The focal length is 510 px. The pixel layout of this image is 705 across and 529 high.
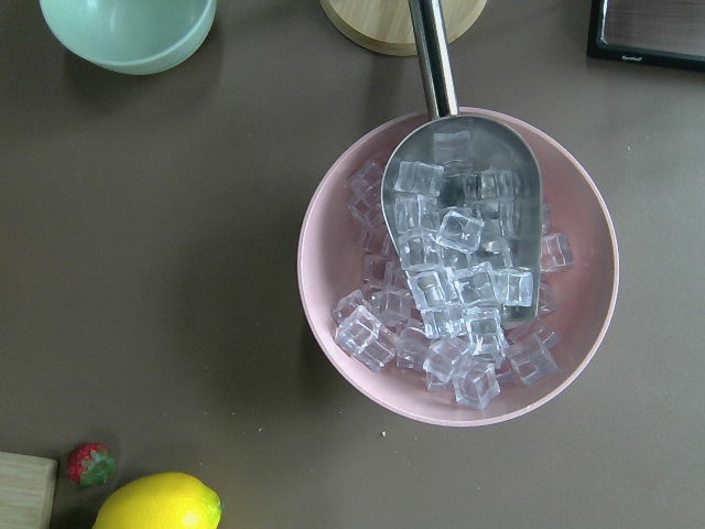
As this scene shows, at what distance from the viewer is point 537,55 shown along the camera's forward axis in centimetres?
42.7

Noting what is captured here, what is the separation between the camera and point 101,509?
14.13 inches

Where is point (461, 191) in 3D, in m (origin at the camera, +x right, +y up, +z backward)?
(0.070, 0.047, -0.333)

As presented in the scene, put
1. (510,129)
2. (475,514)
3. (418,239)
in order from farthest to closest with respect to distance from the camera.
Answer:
(475,514) → (418,239) → (510,129)

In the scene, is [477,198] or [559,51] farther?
[559,51]

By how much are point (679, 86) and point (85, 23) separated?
490 millimetres

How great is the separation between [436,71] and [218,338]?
0.260 metres

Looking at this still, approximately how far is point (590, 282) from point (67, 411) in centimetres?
40.7

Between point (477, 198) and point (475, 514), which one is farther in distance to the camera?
point (475, 514)

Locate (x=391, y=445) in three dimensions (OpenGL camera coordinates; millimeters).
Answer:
(30, -144, -401)

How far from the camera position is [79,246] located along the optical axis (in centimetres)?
42.1

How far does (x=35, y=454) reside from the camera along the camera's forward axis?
40.6 centimetres

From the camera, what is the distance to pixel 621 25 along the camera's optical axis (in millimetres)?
417

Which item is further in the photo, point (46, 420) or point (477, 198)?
point (46, 420)

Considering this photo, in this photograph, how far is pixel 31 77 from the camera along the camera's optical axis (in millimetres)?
436

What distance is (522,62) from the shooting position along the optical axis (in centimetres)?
42.7

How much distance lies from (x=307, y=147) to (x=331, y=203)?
103mm

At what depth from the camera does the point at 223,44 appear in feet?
1.426

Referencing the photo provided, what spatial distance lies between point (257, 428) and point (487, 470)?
0.603 feet

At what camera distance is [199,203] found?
1.386 feet

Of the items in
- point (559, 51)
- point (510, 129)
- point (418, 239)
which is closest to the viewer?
point (510, 129)

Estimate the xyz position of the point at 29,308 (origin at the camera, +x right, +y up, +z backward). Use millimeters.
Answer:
(-267, -37, -417)

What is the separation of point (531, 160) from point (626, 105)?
184 millimetres
